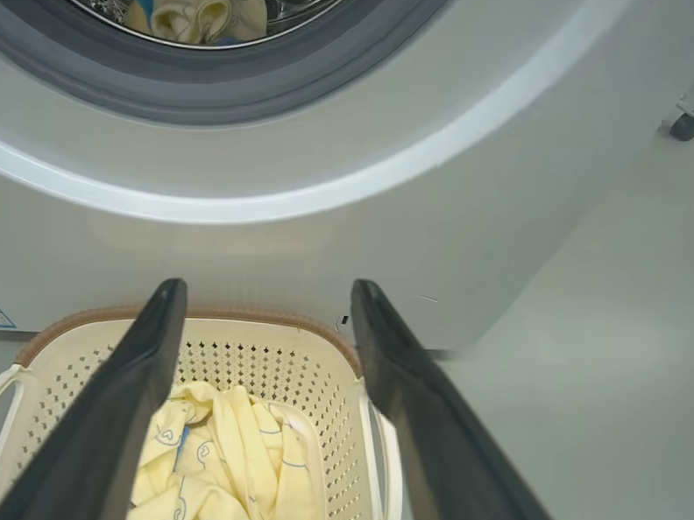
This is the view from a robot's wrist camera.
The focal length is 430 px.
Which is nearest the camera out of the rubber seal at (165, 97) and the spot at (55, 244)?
The rubber seal at (165, 97).
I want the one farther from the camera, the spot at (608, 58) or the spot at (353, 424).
The spot at (353, 424).
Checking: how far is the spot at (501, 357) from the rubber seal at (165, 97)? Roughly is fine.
About 474 millimeters.
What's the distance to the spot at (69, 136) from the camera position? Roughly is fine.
About 261 millimeters.
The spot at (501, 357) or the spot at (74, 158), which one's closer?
The spot at (74, 158).
